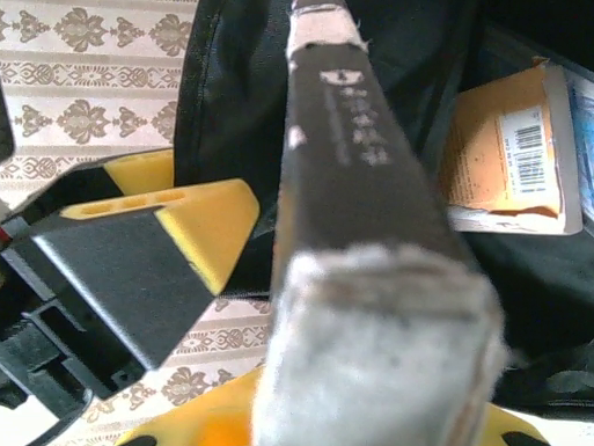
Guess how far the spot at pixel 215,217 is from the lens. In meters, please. 0.155 meters
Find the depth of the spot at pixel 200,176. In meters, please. 0.214 meters
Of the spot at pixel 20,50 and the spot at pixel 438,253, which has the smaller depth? the spot at pixel 438,253
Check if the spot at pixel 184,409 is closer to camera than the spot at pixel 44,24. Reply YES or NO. YES
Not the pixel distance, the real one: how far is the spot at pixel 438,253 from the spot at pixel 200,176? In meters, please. 0.185 meters
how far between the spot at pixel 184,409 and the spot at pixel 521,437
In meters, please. 0.049 meters
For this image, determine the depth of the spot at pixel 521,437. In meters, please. 0.060 meters
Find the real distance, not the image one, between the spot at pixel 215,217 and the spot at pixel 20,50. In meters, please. 0.699 meters
